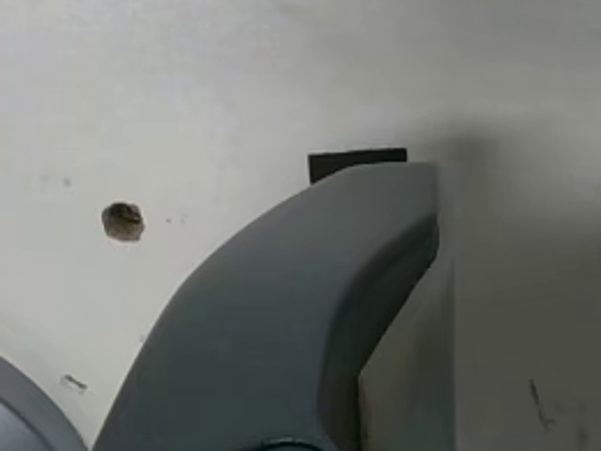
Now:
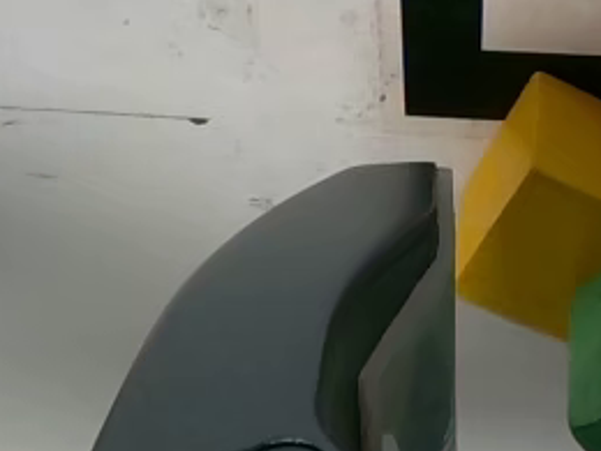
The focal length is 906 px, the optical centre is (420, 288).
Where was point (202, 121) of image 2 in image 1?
out of view
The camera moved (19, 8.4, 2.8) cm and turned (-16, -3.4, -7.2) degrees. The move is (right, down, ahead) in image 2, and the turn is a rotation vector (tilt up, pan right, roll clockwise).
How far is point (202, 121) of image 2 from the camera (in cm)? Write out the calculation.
Match in image 1: out of view, so can't triangulate
Depth ≈ 22.8 cm
